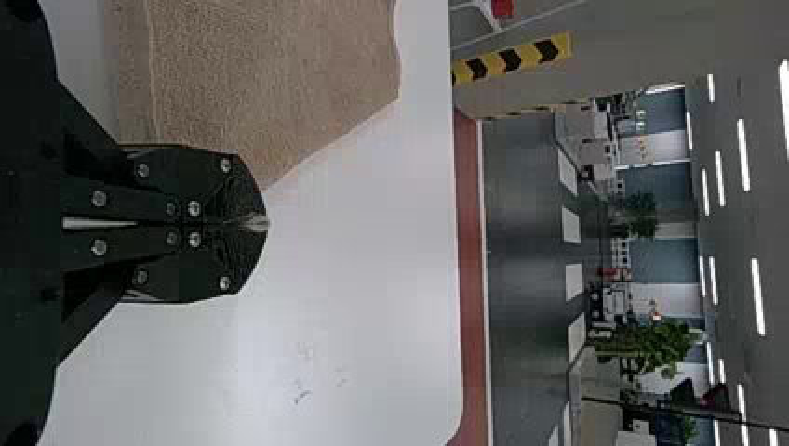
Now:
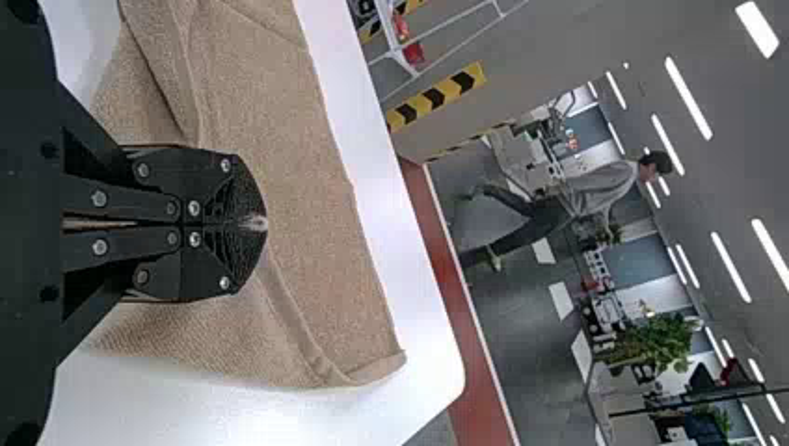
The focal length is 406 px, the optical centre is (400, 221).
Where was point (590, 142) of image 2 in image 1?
[660, 127]
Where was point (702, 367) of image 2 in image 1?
[689, 382]
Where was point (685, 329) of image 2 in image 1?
[686, 341]
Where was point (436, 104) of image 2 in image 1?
[510, 68]
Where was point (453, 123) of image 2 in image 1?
[522, 90]
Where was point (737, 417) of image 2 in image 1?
[704, 433]
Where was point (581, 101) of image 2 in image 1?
[667, 84]
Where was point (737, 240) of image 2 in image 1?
[777, 278]
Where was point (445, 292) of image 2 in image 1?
[464, 255]
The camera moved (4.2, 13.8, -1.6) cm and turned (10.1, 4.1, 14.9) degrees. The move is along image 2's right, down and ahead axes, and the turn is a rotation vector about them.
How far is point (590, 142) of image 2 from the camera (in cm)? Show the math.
In image 1: (660, 127)
Lens distortion: small
Without the rotation = (660, 127) rotated by (-10.1, -4.1, -14.9) degrees = (591, 147)
Parallax in y = 147 - 142 = 5 px, too small to triangulate
Estimated depth ≈ 1161.0 cm
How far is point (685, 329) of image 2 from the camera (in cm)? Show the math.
In image 1: (686, 341)
Lens distortion: small
Without the rotation = (686, 341) rotated by (-10.1, -4.1, -14.9) degrees = (688, 338)
Parallax in y = 338 - 329 = 9 px, too small to triangulate
Estimated depth ≈ 769.9 cm
